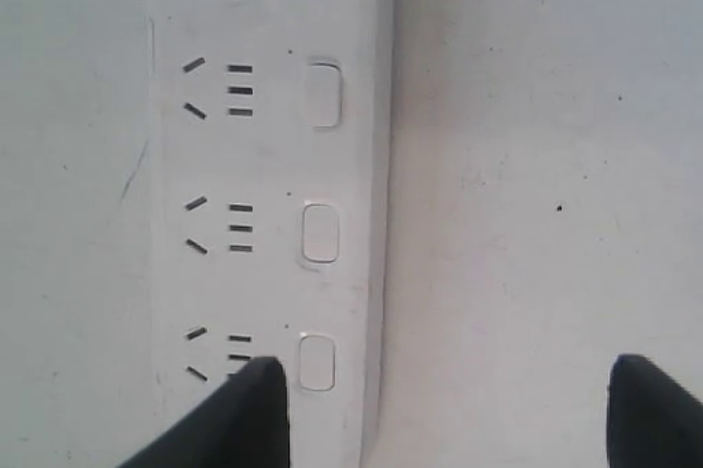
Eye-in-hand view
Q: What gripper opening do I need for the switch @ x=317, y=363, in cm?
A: 1.1 cm
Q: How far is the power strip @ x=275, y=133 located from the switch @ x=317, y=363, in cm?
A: 7.4 cm
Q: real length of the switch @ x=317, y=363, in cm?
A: 1.8 cm
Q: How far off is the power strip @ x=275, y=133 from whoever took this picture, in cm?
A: 21.1 cm
